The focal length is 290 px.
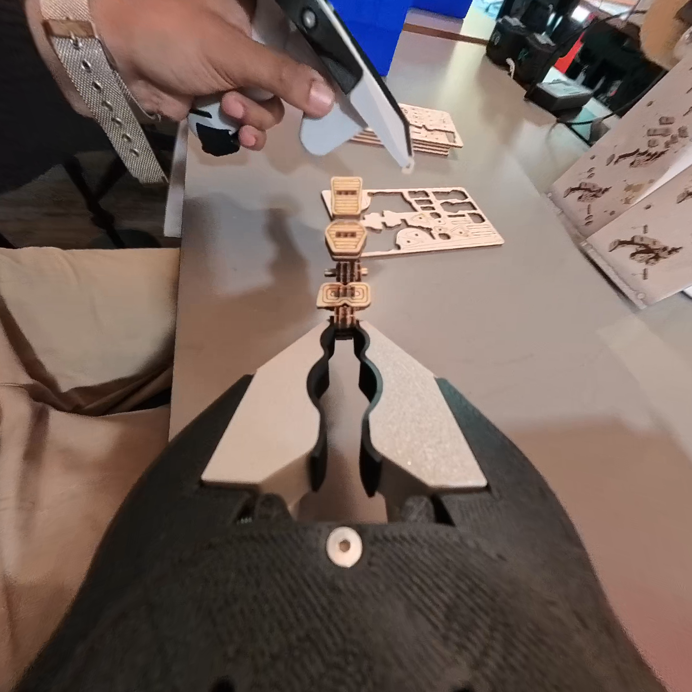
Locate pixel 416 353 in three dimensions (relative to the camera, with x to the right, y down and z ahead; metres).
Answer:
(0.050, 0.006, 0.207)

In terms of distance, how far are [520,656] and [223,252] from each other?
0.25 metres

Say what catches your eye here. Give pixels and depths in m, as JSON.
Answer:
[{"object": "model", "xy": [345, 262], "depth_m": 0.134}]

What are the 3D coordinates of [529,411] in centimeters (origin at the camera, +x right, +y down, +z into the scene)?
(12.5, 4.4, 19.8)

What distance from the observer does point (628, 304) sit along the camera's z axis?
10.85 inches

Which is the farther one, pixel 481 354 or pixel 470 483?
pixel 481 354

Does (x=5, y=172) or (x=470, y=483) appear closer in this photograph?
(x=470, y=483)

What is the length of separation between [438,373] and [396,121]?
173mm

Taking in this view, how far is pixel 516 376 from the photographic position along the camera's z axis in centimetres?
21.1

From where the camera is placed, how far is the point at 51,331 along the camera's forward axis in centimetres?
28.2

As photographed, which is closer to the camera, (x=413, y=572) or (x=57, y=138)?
(x=413, y=572)

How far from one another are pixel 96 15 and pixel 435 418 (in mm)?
258

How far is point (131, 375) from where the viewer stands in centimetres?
32.3

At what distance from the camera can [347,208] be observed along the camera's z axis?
0.13 meters

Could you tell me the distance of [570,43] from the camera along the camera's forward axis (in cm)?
53.0

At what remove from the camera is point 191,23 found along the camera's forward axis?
0.15 m

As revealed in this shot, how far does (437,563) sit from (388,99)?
0.24 m

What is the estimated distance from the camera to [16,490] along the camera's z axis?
0.19 metres
